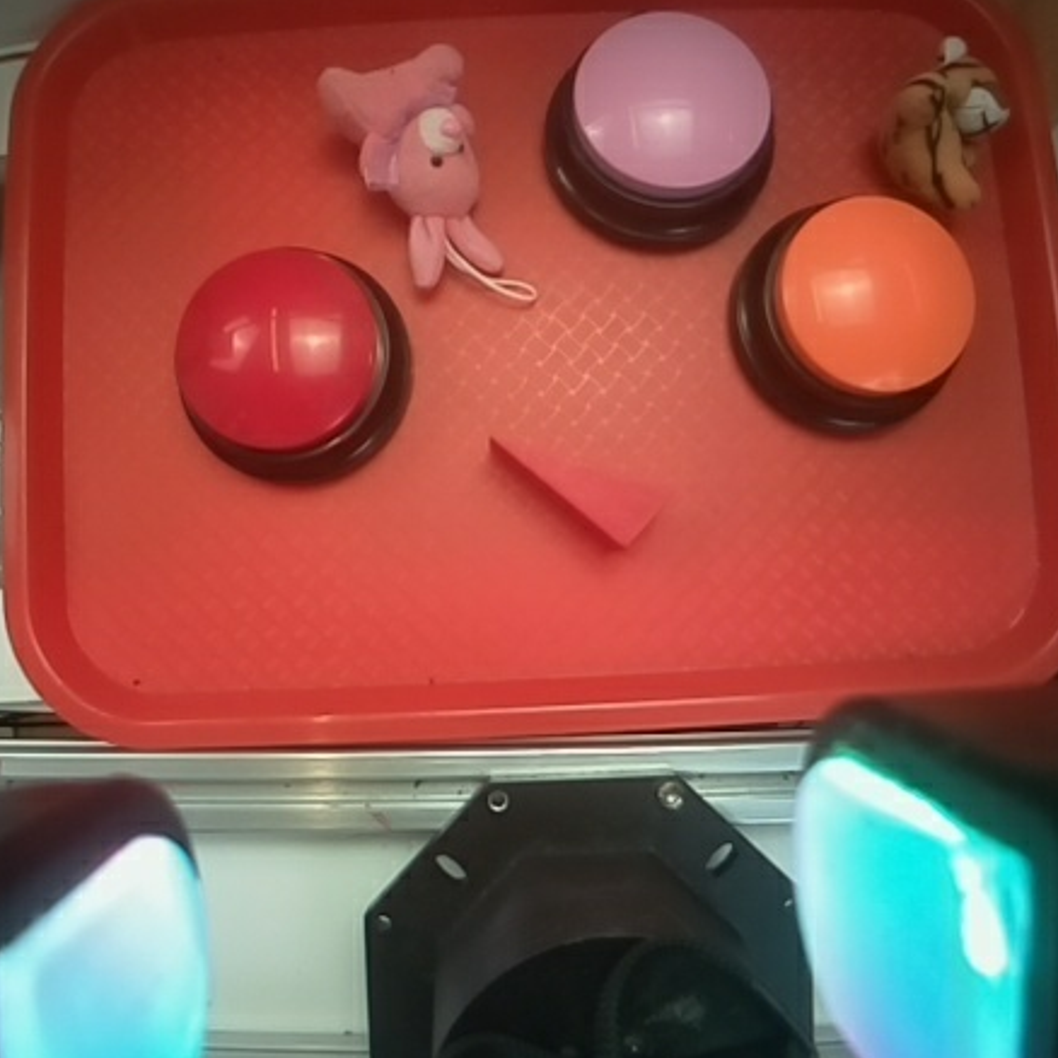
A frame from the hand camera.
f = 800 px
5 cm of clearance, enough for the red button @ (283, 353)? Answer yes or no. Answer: no
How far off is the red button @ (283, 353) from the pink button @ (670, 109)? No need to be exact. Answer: about 16 cm
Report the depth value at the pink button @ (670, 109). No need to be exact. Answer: about 28 cm
